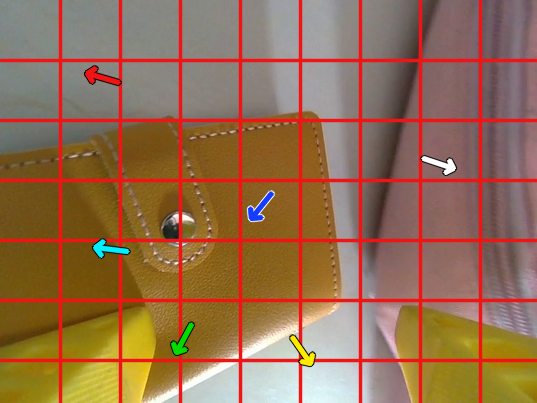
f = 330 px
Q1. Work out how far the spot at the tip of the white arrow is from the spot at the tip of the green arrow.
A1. 11.0 cm.

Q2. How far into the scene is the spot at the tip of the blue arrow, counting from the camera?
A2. 10.0 cm.

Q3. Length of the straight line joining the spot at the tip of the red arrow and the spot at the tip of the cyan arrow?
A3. 4.6 cm.

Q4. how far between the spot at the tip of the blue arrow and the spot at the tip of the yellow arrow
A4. 8.9 cm.

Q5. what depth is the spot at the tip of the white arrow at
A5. 11.7 cm.

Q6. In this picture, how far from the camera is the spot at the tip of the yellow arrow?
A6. 15.1 cm.

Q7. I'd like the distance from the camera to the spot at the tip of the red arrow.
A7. 8.7 cm.

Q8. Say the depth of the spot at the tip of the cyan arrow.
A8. 8.0 cm.

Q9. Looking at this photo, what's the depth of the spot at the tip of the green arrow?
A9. 9.3 cm.

